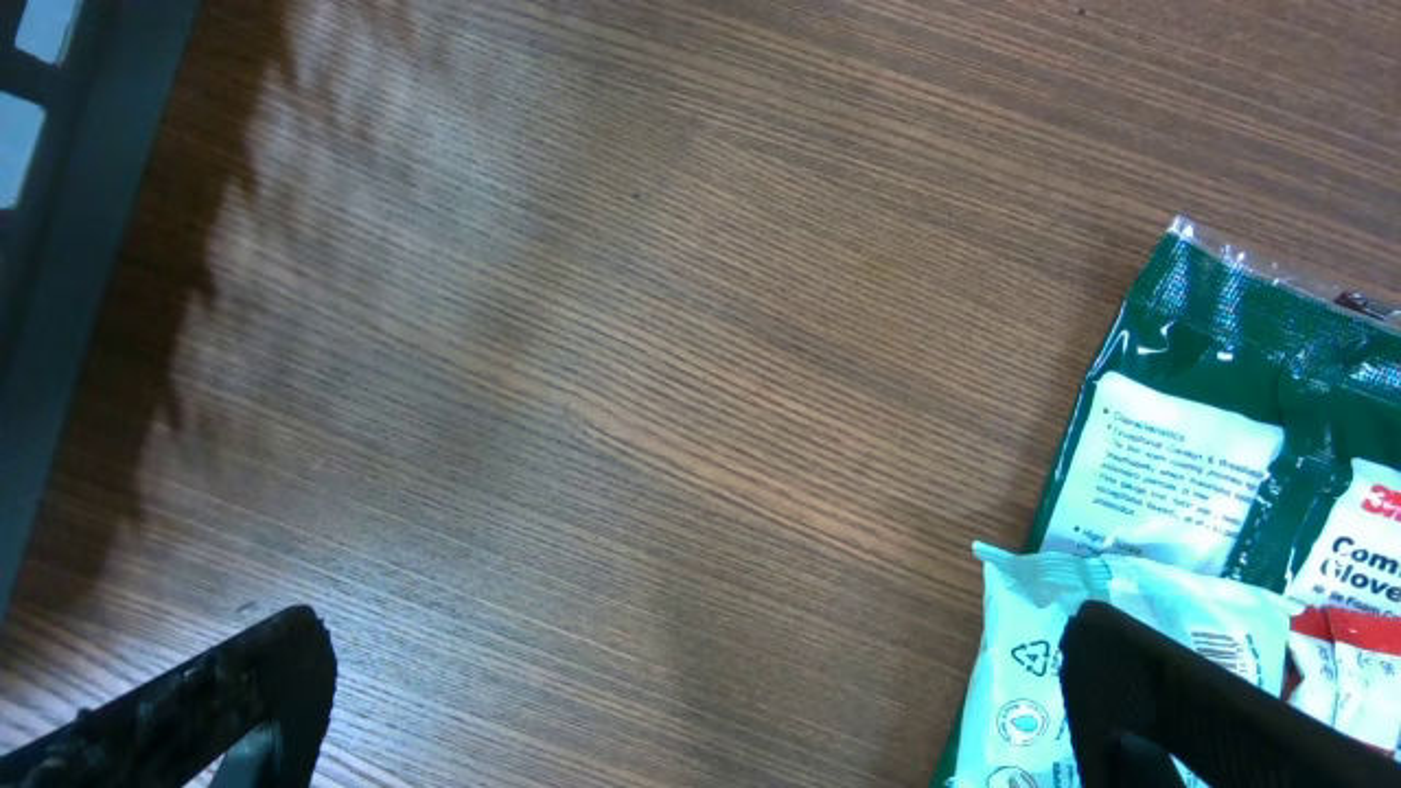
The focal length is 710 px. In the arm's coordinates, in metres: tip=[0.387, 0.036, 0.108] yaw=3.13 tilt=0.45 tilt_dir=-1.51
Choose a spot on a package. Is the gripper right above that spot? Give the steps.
Package: pixel (1222, 616)
Going straight down, the gripper lands at: (714, 506)
Offset right in the picture: about 0.134 m
Offset up in the picture: about -0.022 m
Picture right, in the arm's axes = (cos(yaw), sin(yaw)) = (cos(3.13), sin(3.13)) = (-1.000, 0.012)
Picture up, in the arm's axes = (-sin(yaw), cos(yaw)) = (-0.012, -1.000)
Move = offset right * picture right + offset up * picture up = 0.134 * (-1.000, 0.012) + (-0.022) * (-0.012, -1.000) = (-0.134, 0.024) m
Goal = tip + move = (0.387, 0.036) + (-0.134, 0.024) = (0.253, 0.060) m
Distance to move = sqrt((-0.134)^2 + 0.024^2) = 0.136 m
Lined up (within 0.02 m)? 0.136 >= 0.02, so no
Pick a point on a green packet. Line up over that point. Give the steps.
Green packet: pixel (1229, 460)
Going straight down, the gripper lands at: (714, 506)
Offset right in the picture: about 0.146 m
Offset up in the picture: about 0.017 m
Picture right, in the arm's axes = (cos(yaw), sin(yaw)) = (cos(3.13), sin(3.13)) = (-1.000, 0.012)
Picture up, in the arm's axes = (-sin(yaw), cos(yaw)) = (-0.012, -1.000)
Move = offset right * picture right + offset up * picture up = 0.146 * (-1.000, 0.012) + 0.017 * (-0.012, -1.000) = (-0.146, -0.015) m
Goal = tip + move = (0.387, 0.036) + (-0.146, -0.015) = (0.241, 0.021) m
Distance to move = sqrt((-0.146)^2 + (-0.015)^2) = 0.147 m
Lined up already (within 0.02 m)? 0.147 >= 0.02, so no
